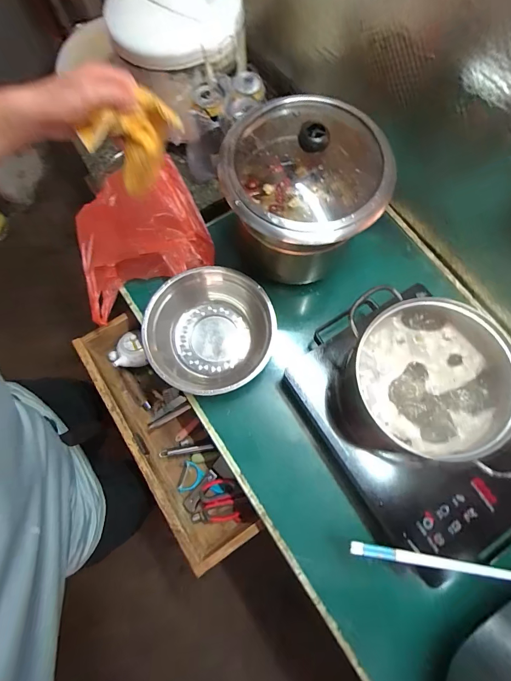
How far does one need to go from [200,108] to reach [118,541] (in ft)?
2.815

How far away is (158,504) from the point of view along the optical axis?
2.093 ft

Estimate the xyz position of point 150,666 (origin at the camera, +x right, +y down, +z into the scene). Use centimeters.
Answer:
(-36.4, 112.9, 119.3)

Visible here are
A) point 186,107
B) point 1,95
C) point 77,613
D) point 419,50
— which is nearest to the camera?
point 1,95

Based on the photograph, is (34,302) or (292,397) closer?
(292,397)

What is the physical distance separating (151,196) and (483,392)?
675 millimetres

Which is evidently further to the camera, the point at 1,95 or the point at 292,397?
the point at 292,397

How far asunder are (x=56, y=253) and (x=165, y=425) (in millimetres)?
1406

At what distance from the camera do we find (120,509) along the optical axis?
0.689 m

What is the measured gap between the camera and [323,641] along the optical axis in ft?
4.135

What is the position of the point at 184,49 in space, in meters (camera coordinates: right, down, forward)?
(-0.133, -0.544, 0.645)

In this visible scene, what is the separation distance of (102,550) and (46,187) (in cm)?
186.3

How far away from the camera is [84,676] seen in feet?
3.847

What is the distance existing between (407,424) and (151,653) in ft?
4.422

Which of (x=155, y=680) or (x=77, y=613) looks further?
(x=77, y=613)

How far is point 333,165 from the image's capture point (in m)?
0.501

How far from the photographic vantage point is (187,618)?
4.194 feet

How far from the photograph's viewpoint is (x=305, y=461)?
2.082 ft

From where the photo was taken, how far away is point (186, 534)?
0.638m

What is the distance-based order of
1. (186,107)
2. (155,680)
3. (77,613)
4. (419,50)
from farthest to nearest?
(77,613) > (155,680) > (186,107) > (419,50)

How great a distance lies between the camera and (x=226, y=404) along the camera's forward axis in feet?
2.245

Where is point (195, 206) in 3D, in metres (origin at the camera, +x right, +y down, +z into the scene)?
(-0.128, -0.286, 0.734)

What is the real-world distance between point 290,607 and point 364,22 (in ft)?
5.577
